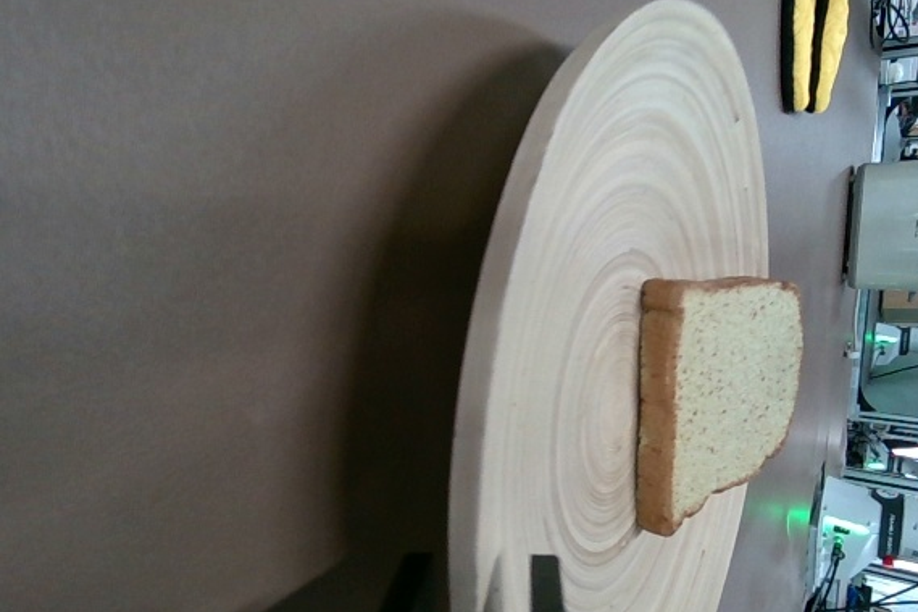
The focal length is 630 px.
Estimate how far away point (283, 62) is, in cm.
12.4
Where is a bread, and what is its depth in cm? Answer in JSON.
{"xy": [721, 339], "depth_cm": 28.6}
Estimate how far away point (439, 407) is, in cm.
17.8
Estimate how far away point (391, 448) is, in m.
0.161
